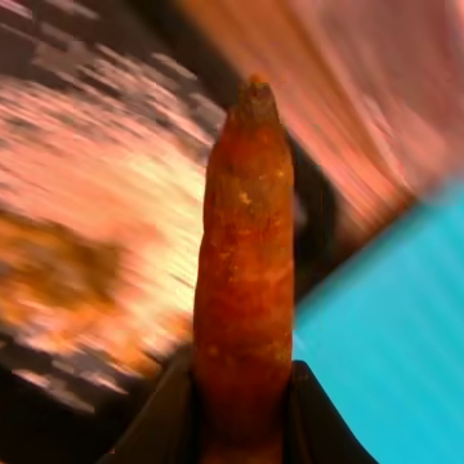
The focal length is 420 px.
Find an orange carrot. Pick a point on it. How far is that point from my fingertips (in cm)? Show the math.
Where the fingertips would meet: pixel (235, 381), depth ≈ 9.5 cm
Orange carrot: pixel (242, 315), depth ≈ 7.6 cm
Forward = object depth - fingertip depth = 7.6 - 9.5 = -1.9 cm
Right of the fingertips ≈ 0.2 cm
Down from the fingertips ≈ -1.9 cm
Total distance = √(forward² + right² + down²) = √((-1.9)² + 0.2² + (-1.9)²) = 2.7 cm
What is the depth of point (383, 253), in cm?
22.6
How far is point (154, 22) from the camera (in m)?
0.179
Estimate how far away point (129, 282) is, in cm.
20.4
